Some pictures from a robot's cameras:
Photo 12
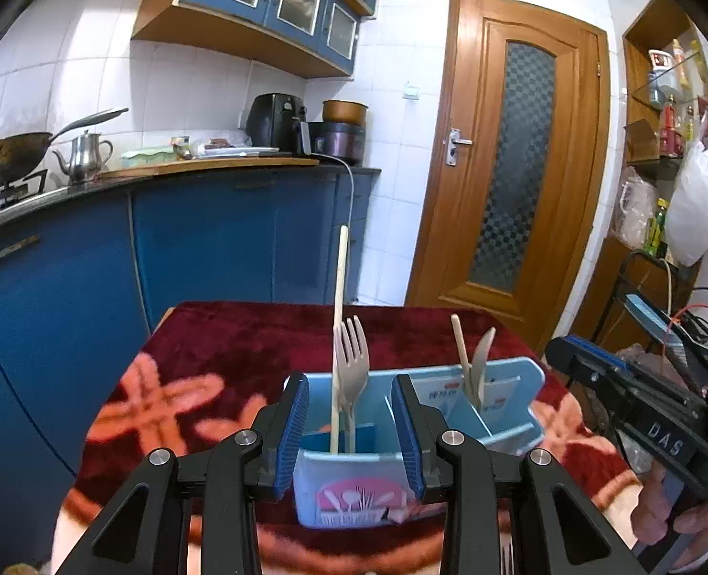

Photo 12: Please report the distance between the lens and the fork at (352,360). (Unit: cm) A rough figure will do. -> Depth: 16 cm.
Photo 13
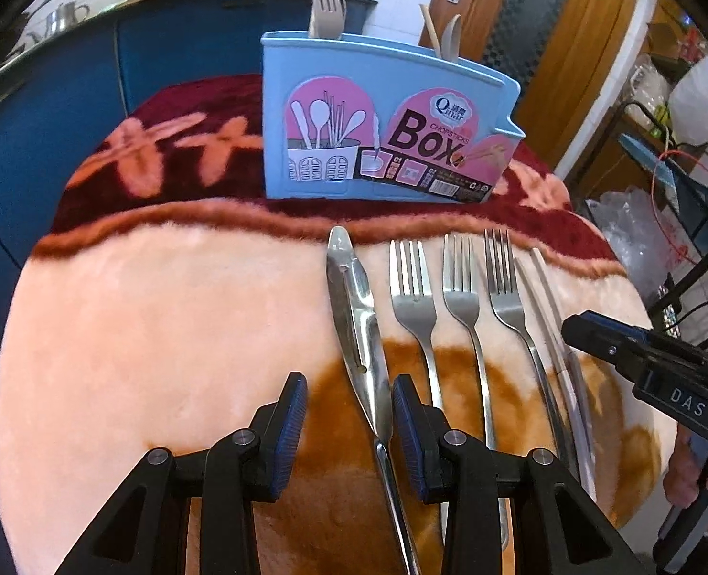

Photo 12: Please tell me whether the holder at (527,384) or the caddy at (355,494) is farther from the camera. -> The holder lies farther out.
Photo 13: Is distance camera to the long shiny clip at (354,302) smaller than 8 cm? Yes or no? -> no
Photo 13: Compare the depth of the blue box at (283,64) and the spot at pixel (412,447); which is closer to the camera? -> The spot at pixel (412,447).
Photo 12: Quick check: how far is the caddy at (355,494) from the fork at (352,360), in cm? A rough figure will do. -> Best guess: 8 cm.
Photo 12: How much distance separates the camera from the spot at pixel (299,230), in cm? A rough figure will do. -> Its depth is about 104 cm.
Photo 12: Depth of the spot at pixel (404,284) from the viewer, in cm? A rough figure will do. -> That's 163 cm.
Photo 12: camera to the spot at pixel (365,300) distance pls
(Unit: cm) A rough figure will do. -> Approximately 176 cm.
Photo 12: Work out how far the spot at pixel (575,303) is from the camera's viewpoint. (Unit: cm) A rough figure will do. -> The camera is 118 cm from the spot at pixel (575,303).
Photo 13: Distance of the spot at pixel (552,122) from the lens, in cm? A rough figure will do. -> Somewhere near 101 cm.
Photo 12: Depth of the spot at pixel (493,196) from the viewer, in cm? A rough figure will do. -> I'd estimate 122 cm.
